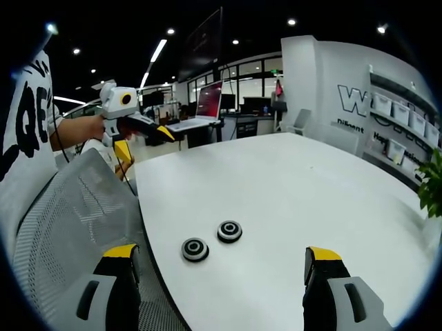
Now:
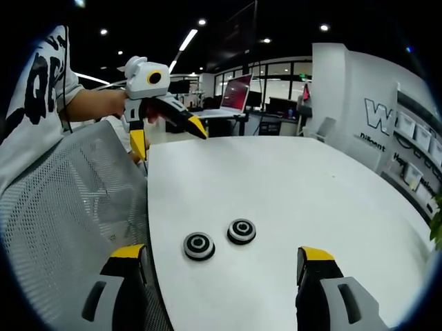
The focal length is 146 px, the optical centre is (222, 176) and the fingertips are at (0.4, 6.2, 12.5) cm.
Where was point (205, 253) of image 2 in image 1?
[200, 254]
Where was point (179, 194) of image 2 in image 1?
[167, 204]
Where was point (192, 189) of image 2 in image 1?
[180, 200]
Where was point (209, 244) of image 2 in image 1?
[203, 246]
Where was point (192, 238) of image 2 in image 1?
[188, 244]
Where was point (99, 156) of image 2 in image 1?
[92, 181]
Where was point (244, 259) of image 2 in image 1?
[236, 256]
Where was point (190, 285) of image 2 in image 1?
[193, 283]
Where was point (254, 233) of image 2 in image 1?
[240, 231]
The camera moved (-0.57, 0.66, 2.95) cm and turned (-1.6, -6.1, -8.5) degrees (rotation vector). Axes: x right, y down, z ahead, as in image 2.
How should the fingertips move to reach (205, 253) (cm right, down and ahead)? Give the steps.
Same point in image 1: (200, 254)
Lens distortion: too large to triangulate
Depth: about 17.2 cm
Right of the camera: about -2.3 cm
Down from the camera: about 10.1 cm
Offset = (right, down, depth) - fingertips = (-2.3, 10.1, 17.2) - (0.4, 6.2, 12.5) = (-2.7, 3.9, 4.7) cm
Between the fingers? no
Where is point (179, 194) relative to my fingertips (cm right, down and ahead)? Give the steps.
Same point in image 1: (167, 204)
Lens distortion: small
Without the rotation = (167, 204) rotated by (1.6, 6.1, 8.5) degrees = (181, 192)
Disparity in x = 181 - 179 = 2 px, too small to triangulate
Depth: about 30.2 cm
Right of the camera: about -9.3 cm
Down from the camera: about 3.9 cm
Offset = (right, down, depth) - fingertips = (-9.3, 3.9, 30.2) - (0.4, 6.2, 12.5) = (-9.7, -2.3, 17.7) cm
Between the fingers? no
